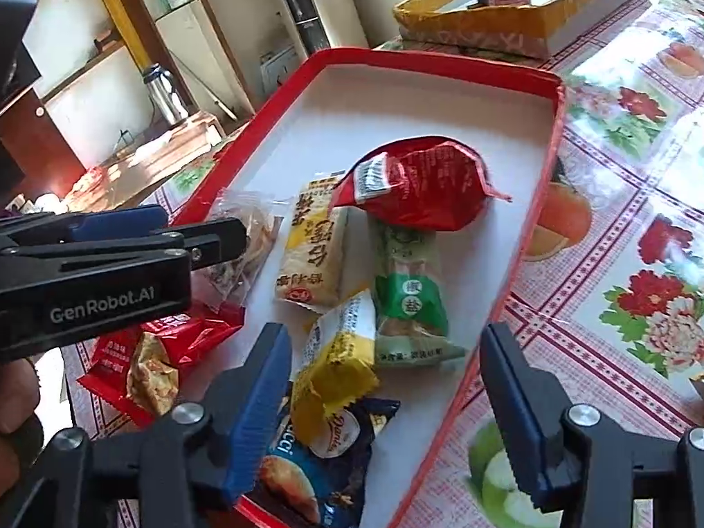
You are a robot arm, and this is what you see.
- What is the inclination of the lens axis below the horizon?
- ~48°
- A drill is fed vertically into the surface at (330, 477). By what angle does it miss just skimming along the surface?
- ~84°
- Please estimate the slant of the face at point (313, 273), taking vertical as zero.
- ~80°
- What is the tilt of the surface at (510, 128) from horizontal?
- ~11°
